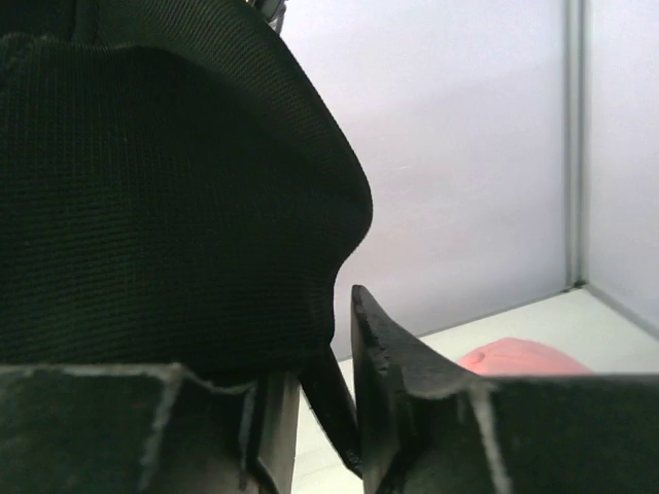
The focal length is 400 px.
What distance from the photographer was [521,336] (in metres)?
0.749

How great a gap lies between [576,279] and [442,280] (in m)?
0.301

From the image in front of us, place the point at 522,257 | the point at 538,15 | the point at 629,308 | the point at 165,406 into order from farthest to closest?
the point at 522,257 > the point at 629,308 > the point at 538,15 > the point at 165,406

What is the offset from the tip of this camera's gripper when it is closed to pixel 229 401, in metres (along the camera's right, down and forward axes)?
(-0.009, -0.001, -0.108)

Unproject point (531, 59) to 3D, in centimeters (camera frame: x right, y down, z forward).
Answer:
(34.4, -32.4, 68.8)

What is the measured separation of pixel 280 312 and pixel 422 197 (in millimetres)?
718

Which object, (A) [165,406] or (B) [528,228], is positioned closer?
(A) [165,406]

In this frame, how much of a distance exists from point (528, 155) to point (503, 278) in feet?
0.863

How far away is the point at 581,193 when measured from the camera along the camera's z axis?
0.784 meters

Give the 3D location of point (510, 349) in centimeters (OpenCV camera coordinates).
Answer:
(17.4, 10.1, 39.3)

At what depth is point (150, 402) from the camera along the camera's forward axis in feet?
0.107

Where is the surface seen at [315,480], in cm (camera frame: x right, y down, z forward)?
(-2.5, 34.5, 59.0)

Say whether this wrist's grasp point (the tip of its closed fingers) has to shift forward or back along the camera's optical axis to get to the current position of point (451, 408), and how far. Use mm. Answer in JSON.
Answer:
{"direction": "back", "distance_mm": 114}

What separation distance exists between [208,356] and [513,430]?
5.2 centimetres

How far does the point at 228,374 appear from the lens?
0.231 ft

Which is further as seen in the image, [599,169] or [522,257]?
[522,257]

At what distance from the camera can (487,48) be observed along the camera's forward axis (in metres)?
0.671

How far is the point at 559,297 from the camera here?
816 mm

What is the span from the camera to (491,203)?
31.08 inches

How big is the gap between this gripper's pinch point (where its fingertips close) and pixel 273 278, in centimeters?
7.0

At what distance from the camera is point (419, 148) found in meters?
0.727

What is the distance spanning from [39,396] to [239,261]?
47 millimetres

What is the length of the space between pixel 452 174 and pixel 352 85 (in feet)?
0.815

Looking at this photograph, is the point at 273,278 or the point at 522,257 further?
the point at 522,257

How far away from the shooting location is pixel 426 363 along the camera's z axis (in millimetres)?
79

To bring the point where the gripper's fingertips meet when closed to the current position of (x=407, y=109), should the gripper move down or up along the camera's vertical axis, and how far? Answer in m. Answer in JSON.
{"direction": "up", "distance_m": 0.255}

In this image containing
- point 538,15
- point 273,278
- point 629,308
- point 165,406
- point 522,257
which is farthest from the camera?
point 522,257
